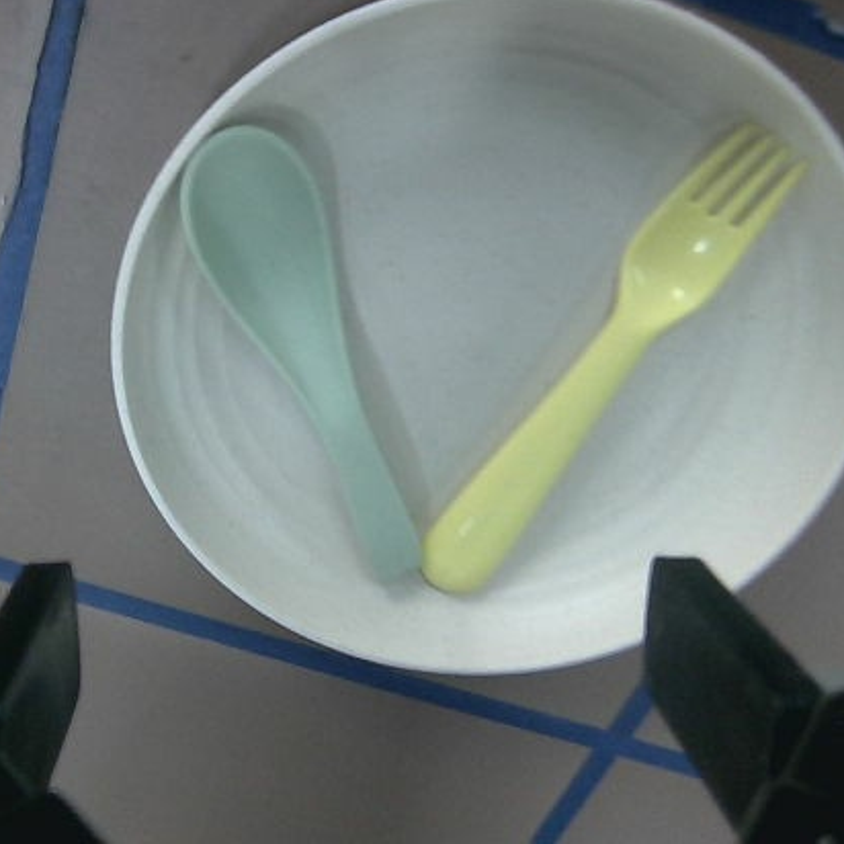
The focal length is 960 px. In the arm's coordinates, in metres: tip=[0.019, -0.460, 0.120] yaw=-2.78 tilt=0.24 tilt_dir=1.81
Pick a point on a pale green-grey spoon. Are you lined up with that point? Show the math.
Pale green-grey spoon: pixel (300, 336)
Going straight down, the gripper lands at: (352, 297)
Gap right in the image ≈ -0.015 m
Gap up in the image ≈ -0.007 m
Image right, in the arm's axes = (cos(yaw), sin(yaw)) = (cos(-2.78), sin(-2.78)) = (-0.935, -0.354)
Image up, in the arm's axes = (-sin(yaw), cos(yaw)) = (0.354, -0.935)
Move = gap right × image right + gap up × image up = -0.015 × (-0.935, -0.354) + (-0.007) × (0.354, -0.935) = (0.012, 0.012) m
New position = tip + move = (0.019, -0.460) + (0.012, 0.012) = (0.031, -0.448) m
Length of the move = √(0.012² + 0.012²) = 0.017 m
Lined up (within 0.02 m)? 0.017 < 0.02, so yes
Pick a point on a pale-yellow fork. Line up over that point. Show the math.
Pale-yellow fork: pixel (615, 375)
Going straight down, the gripper lands at: (352, 297)
Gap right in the image ≈ 0.072 m
Gap up in the image ≈ -0.019 m
Image right, in the arm's axes = (cos(yaw), sin(yaw)) = (cos(-2.78), sin(-2.78)) = (-0.935, -0.354)
Image up, in the arm's axes = (-sin(yaw), cos(yaw)) = (0.354, -0.935)
Move = gap right × image right + gap up × image up = 0.072 × (-0.935, -0.354) + (-0.019) × (0.354, -0.935) = (-0.074, -0.008) m
New position = tip + move = (0.019, -0.460) + (-0.074, -0.008) = (-0.055, -0.468) m
Length of the move = √((-0.074)² + (-0.008)²) = 0.074 m
Already lined up (within 0.02 m)? 0.074 ≥ 0.02, so no
